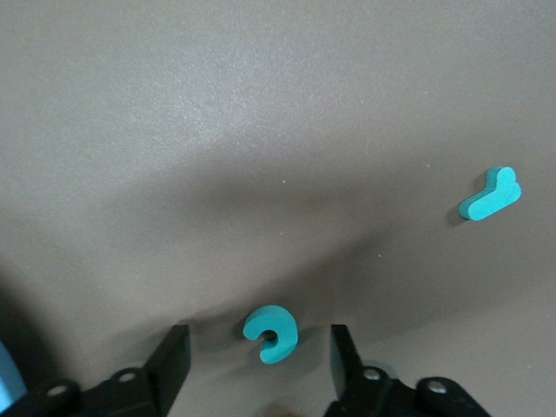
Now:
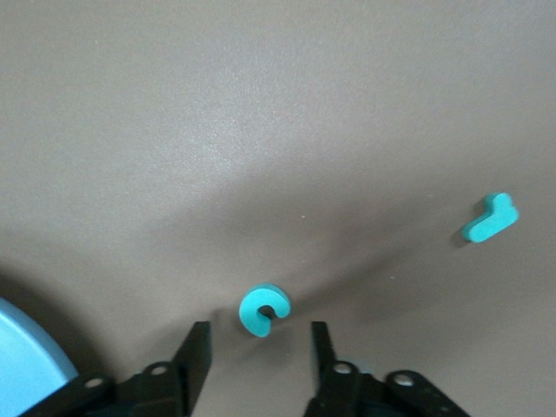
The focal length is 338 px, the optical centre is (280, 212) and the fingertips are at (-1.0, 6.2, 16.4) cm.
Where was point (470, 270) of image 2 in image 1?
[465, 251]
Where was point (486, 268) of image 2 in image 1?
[482, 249]
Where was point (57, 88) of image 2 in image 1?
out of view
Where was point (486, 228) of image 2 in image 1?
[486, 206]
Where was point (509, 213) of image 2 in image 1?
[512, 189]
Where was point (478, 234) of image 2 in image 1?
[477, 211]
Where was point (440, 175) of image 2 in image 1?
[440, 142]
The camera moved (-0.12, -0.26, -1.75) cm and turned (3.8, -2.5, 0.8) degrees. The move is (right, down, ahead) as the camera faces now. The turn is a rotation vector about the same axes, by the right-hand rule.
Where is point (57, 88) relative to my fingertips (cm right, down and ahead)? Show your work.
In image 1: out of view, so can't triangulate
Depth ≈ 16.1 cm
Right of the camera ≈ -10.8 cm
Down from the camera ≈ -6.0 cm
Offset = (right, down, depth) - fingertips = (-10.8, -6.0, 16.1) - (-1.0, 6.2, 16.4) = (-9.8, -12.2, -0.3) cm
Between the fingers? no
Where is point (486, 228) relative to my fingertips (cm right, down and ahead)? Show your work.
In image 1: (486, 206)
Lens distortion: small
Corrected for the turn = (486, 206) rotated by (-3.8, 2.5, -0.8) degrees = (507, 226)
Parallax in x = 507 - 486 = 21 px
Pixels from centre = 507 - 280 = 227 px
Depth = (focal length · move right - pixels from centre · move ahead) / parallax = (338 · (-0.12) - 227 · (-1.75)) / 21 = (-40.56 - (-397.25)) / 21 = 356.69 / 21 = 17.0 cm
Right of the camera = (x - centre x) · depth / focal length = (486 - 280) · 17.0 / 338 = 10.4 cm
Down from the camera = (y - centre y) · depth / focal length = (228 - 212) · 17.0 / 338 = 0.8 cm
Offset = (right, down, depth) - fingertips = (10.4, 0.8, 17.0) - (-1.0, 6.2, 16.4) = (11.4, -5.4, 0.6) cm
Between the fingers? no
